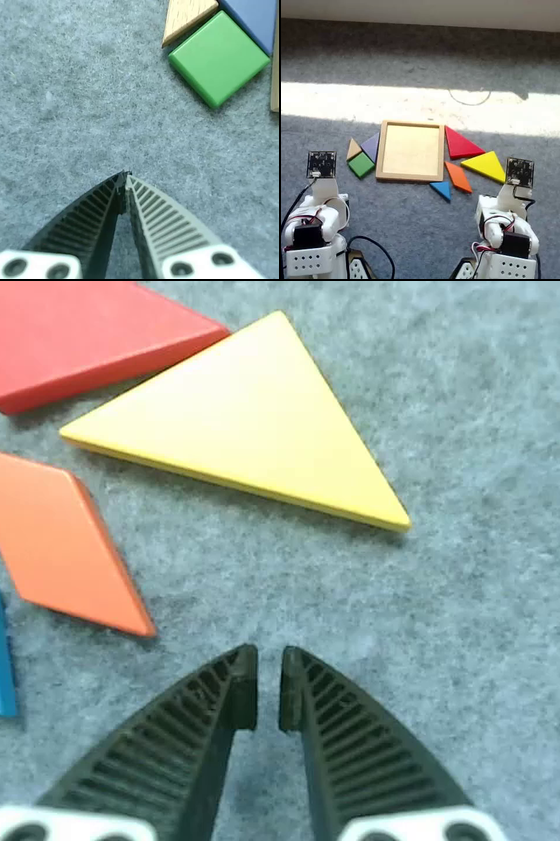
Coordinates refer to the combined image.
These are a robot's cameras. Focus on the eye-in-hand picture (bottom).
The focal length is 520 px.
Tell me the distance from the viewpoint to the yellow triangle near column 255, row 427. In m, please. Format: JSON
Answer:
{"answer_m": 0.137}
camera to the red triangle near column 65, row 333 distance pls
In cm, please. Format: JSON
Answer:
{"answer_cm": 14.3}
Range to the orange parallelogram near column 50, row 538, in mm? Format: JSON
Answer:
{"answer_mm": 135}
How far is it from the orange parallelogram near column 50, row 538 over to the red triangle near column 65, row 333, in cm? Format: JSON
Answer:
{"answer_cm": 5.6}
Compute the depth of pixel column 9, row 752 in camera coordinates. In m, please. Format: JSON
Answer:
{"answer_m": 0.136}
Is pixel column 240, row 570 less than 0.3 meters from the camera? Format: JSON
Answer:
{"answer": true}
